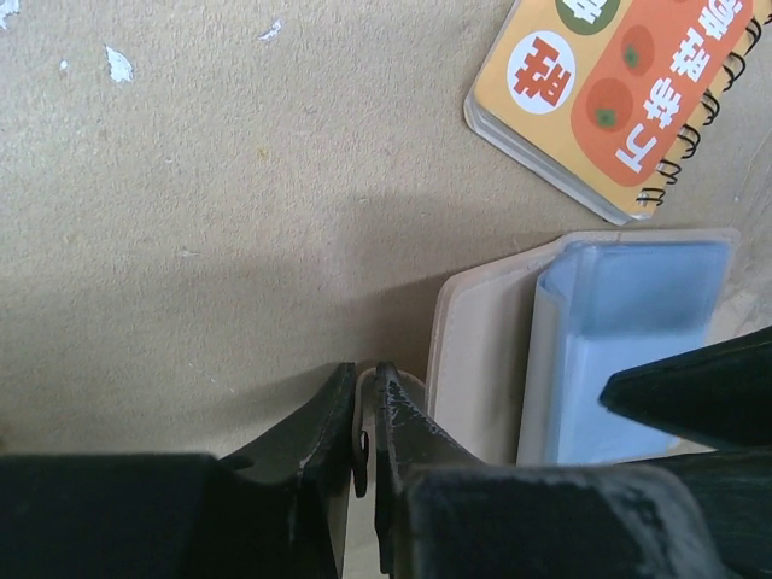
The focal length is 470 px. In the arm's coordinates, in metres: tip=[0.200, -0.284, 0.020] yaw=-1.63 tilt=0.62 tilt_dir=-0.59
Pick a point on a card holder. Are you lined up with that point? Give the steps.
Card holder: pixel (483, 350)
Going straight down, the gripper lands at: (358, 361)
Offset right in the picture ≈ 0.047 m
Offset up in the picture ≈ -0.002 m
Picture right, in the arm's axes = (cos(yaw), sin(yaw)) = (cos(-1.63), sin(-1.63)) = (-0.059, -0.998)
Picture up, in the arm's axes = (-sin(yaw), cos(yaw)) = (0.998, -0.059)
Move = offset right × picture right + offset up × picture up = 0.047 × (-0.059, -0.998) + (-0.002) × (0.998, -0.059) = (-0.005, -0.047) m
Target = tip + move = (0.200, -0.284) + (-0.005, -0.047) = (0.195, -0.331) m
Distance to move = √((-0.005)² + (-0.047)²) = 0.047 m
Lined up (within 0.02 m)? 0.047 ≥ 0.02, so no
